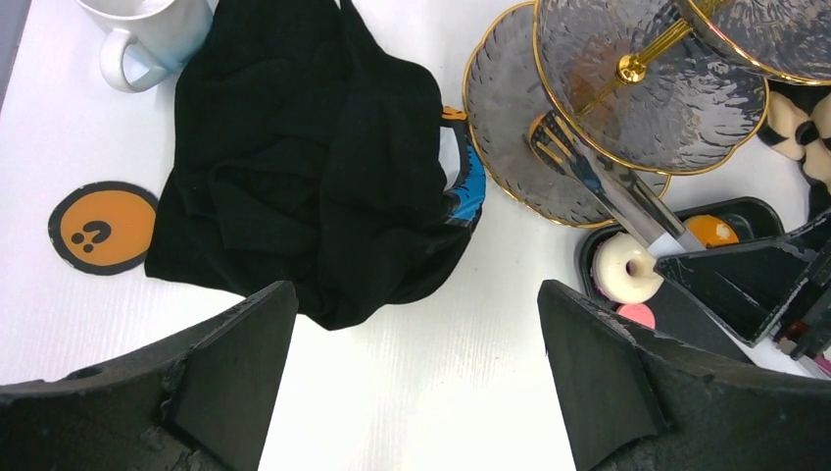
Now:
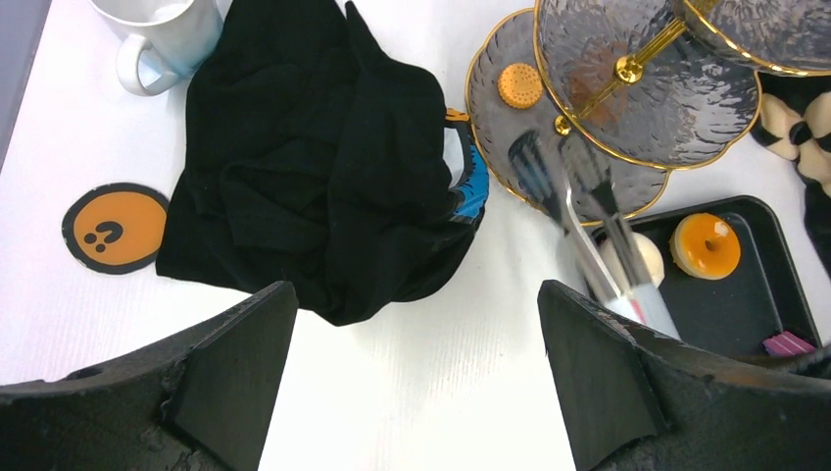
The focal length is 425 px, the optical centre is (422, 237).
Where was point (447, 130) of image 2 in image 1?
[443, 130]
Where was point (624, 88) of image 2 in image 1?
[627, 88]
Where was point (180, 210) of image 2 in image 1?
[170, 210]
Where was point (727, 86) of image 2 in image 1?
[733, 85]
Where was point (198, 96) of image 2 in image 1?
[187, 92]
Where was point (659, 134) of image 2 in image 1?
[662, 136]
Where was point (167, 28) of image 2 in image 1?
[153, 22]
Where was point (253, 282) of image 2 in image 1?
[244, 284]
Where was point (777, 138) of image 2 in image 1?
[783, 138]
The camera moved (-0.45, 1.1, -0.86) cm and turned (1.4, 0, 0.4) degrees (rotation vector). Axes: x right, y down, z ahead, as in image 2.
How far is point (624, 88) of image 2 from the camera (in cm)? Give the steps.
In image 1: (627, 88)
Lens distortion: small
Without the rotation = (627, 88) rotated by (-1.4, 0, -0.4) degrees = (624, 98)
Parallax in y = 98 − 88 = 10 px
Pixels from centre = 98 − 237 = -139 px
Depth = (focal length × move down − pixels from centre × move ahead) / parallax = (425 × 1.1 − (-139) × (-0.86)) / 10 = (467.5 − 119.54) / 10 = 347.96 / 10 = 34.8 cm
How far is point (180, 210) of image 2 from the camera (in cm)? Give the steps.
In image 1: (170, 210)
Lens distortion: small
Without the rotation = (170, 210) rotated by (-1.4, 0, -0.4) degrees = (170, 222)
Parallax in y = 222 − 210 = 12 px
Pixels from centre = 222 − 237 = -15 px
Depth = (focal length × move down − pixels from centre × move ahead) / parallax = (425 × 1.1 − (-15) × (-0.86)) / 12 = (467.5 − 12.9) / 12 = 454.6 / 12 = 37.9 cm
